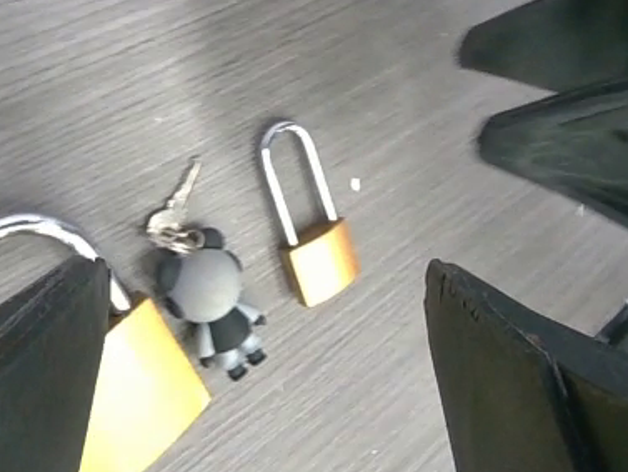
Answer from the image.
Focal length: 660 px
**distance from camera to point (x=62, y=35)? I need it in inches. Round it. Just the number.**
8

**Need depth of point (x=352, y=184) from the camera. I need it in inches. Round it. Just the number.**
11

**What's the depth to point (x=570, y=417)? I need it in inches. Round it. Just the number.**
3

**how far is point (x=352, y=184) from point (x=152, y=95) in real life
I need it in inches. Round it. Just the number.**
4

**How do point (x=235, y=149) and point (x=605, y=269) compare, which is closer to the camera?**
point (x=235, y=149)

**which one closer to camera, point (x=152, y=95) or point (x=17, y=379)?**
point (x=17, y=379)

